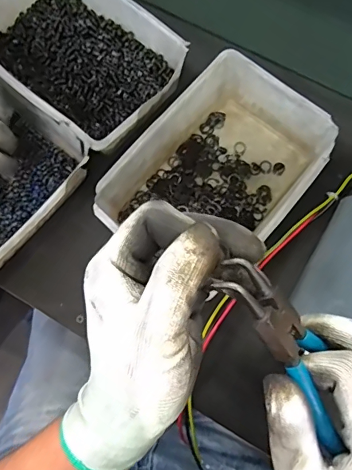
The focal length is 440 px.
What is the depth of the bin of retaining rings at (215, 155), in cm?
41.4
